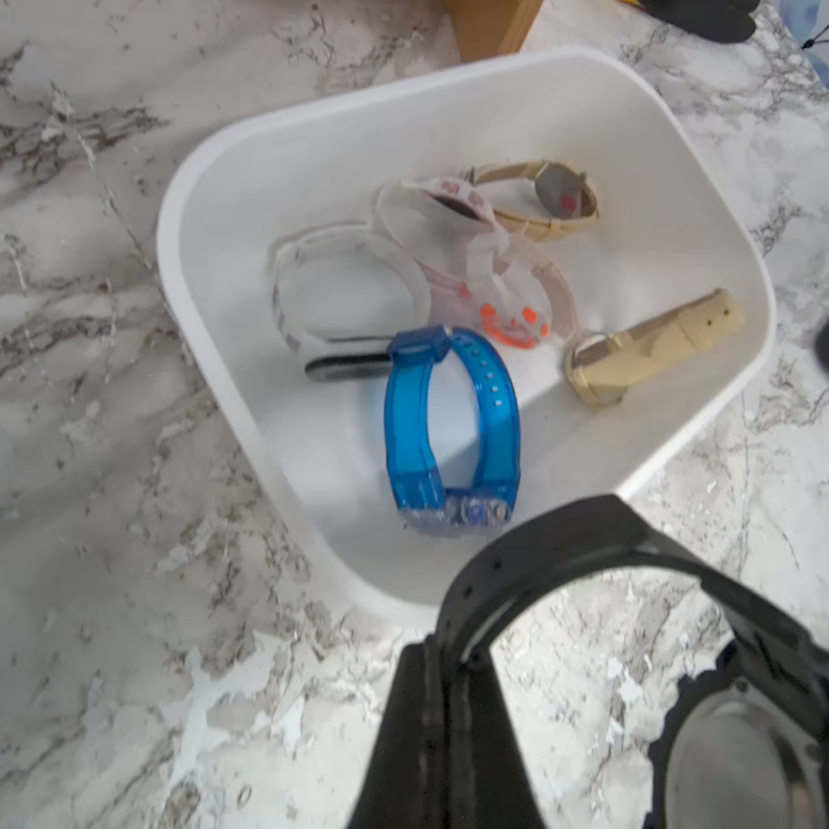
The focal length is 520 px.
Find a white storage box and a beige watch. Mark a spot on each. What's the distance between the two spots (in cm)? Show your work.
White storage box: pixel (293, 167), depth ≈ 18.8 cm
Beige watch: pixel (607, 363), depth ≈ 24.0 cm
Gap in the image plane ≈ 14.6 cm
Depth gap = 24.0 - 18.8 = 5.2 cm
Total distance = √(gap in the image plane² + depth gap²) = √(14.6² + 5.2²) = 15.5 cm
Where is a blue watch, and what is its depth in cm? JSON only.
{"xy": [432, 505], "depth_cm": 18.1}
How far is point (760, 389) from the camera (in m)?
0.325
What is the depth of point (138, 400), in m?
0.189
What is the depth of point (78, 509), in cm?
17.2
